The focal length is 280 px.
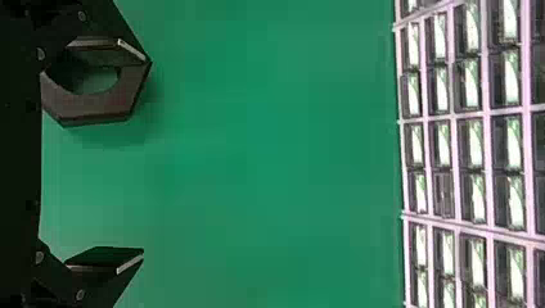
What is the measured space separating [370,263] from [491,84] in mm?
316

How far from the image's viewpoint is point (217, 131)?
0.341 metres

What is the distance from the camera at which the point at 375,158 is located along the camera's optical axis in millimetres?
461

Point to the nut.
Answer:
(97, 108)

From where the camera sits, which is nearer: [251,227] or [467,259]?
[251,227]

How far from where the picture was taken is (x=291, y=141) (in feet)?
1.264

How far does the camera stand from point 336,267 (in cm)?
41.9

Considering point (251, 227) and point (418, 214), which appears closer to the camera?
point (251, 227)

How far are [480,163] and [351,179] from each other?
175mm

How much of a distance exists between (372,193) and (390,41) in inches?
10.37

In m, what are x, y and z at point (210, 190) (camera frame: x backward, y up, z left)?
(-0.336, -0.041, 0.077)

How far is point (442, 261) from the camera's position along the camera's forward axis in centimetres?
43.4

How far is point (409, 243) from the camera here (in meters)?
0.479

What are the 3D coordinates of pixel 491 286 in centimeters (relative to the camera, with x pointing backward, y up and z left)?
(-37.8, -18.0, -30.0)

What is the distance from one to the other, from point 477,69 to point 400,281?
1.201ft

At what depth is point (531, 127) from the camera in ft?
1.097

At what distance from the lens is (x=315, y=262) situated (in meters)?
0.401

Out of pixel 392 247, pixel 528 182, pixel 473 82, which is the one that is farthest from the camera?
pixel 392 247
